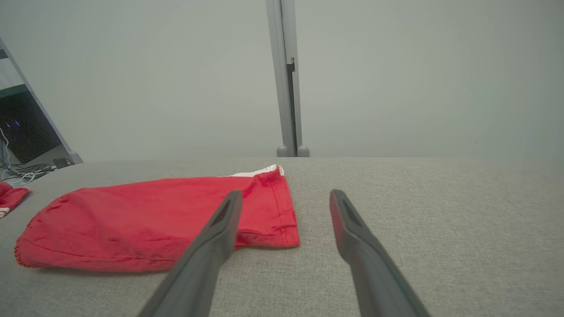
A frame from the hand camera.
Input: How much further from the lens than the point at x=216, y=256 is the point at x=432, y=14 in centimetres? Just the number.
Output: 40.7
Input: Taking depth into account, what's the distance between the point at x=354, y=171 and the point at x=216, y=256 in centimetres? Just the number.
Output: 31.1
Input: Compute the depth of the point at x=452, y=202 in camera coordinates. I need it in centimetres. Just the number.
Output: 26.6
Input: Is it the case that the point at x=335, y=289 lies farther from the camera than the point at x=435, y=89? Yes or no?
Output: no
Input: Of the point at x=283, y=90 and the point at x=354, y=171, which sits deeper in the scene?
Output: point at x=283, y=90
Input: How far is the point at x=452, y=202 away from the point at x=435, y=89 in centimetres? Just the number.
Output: 44.3
